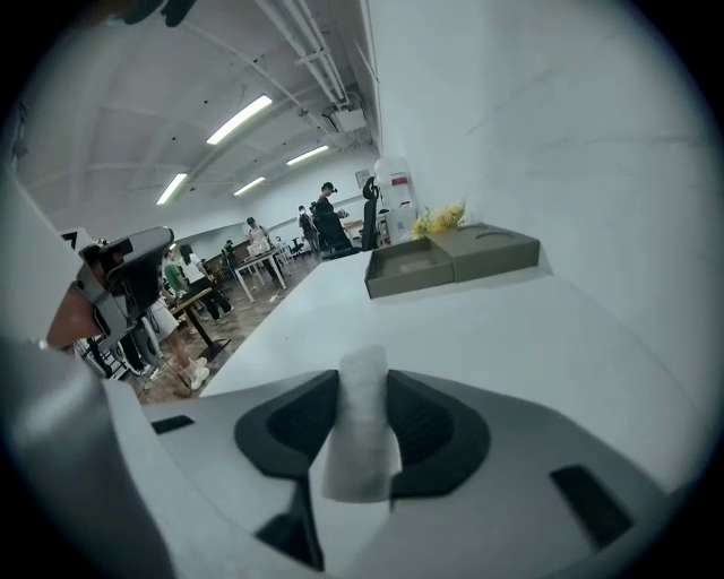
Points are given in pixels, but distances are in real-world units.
The segment joining the spot at [488, 146] and the spot at [248, 262] has a length of 3.331m.
When the spot at [248, 262] and the spot at [488, 146] are compared by distance to the camera, the closer is the spot at [488, 146].
When the spot at [379, 359] and the spot at [208, 234] are compared by distance to the camera, the closer is the spot at [379, 359].
The spot at [476, 223] is at a depth of 0.441m.
Of the spot at [276, 198] and the spot at [514, 369], the camera is closer to the spot at [514, 369].
